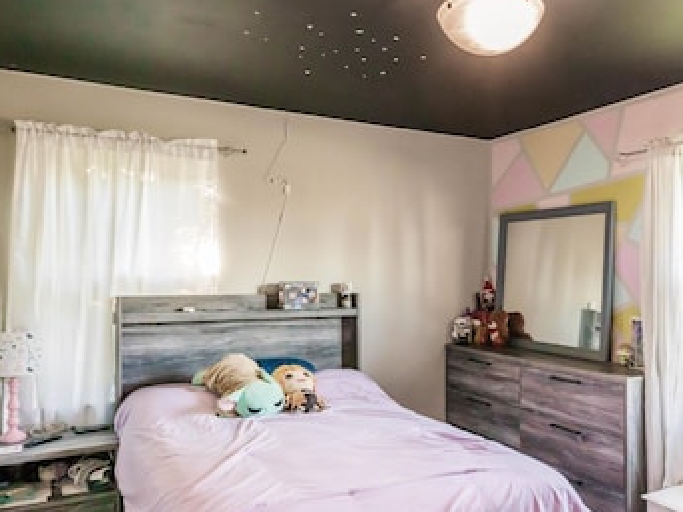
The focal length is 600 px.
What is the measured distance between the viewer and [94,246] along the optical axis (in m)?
3.40

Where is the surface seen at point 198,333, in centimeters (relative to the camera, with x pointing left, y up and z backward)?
(80, -45, -357)

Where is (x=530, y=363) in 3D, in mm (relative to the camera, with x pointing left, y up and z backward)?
(-1162, -656, -3531)

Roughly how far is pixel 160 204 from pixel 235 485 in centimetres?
190

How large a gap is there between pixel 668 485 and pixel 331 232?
97.1 inches

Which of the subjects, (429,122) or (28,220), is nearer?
(28,220)

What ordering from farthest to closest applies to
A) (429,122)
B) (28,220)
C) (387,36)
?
(429,122), (28,220), (387,36)

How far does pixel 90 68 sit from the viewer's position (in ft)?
10.7

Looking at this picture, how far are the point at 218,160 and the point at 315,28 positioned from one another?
4.48 feet

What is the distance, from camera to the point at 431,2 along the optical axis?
7.36ft

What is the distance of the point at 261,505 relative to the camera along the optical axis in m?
1.91

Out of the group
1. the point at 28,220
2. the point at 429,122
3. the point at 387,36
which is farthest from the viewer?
the point at 429,122

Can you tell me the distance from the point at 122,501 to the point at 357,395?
4.11ft

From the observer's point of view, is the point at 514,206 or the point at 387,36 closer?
the point at 387,36

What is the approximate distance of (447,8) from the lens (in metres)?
1.92

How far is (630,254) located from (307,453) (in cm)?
218

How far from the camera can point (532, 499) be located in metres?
2.05

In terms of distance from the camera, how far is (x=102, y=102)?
138 inches

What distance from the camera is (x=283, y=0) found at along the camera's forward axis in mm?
2295

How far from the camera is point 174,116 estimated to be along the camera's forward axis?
3.65 meters

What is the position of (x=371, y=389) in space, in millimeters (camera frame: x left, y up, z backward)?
(-190, -778, -3498)

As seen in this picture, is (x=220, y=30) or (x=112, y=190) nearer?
(x=220, y=30)

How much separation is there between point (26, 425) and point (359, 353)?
6.05 feet
